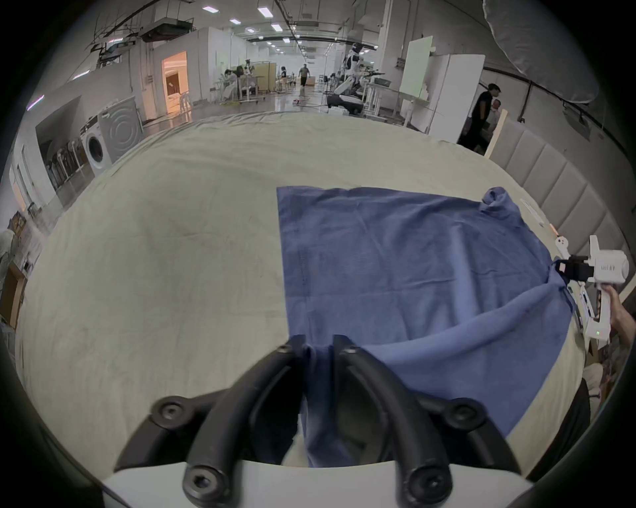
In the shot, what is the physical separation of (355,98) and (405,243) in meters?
3.967

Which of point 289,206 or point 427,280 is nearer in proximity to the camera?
point 427,280

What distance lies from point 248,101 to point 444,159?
523.2cm

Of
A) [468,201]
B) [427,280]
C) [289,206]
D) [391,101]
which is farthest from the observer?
[391,101]

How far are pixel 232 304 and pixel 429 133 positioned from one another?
380.4cm

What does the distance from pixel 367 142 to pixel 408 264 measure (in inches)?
15.32

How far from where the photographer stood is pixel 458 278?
158 mm

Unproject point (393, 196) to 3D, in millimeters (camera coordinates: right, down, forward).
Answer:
(103, -80, 240)

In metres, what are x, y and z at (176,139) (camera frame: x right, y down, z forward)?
(-0.441, -0.360, 0.405)

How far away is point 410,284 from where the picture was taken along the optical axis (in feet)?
0.502

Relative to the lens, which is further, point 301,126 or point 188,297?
point 301,126

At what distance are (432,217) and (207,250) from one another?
268 millimetres

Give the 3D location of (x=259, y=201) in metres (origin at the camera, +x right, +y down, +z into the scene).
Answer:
(-0.071, -0.065, 0.217)

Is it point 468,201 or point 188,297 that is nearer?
point 188,297

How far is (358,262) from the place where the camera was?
163 millimetres

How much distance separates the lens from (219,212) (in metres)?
0.200

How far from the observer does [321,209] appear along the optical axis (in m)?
0.211

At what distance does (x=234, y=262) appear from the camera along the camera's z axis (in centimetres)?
16.0

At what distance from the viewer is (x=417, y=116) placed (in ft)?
9.205

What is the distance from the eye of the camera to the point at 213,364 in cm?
10.5

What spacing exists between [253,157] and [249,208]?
0.510 feet

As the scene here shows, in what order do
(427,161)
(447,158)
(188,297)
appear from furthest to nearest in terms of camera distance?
1. (447,158)
2. (427,161)
3. (188,297)

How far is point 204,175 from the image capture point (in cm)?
25.4
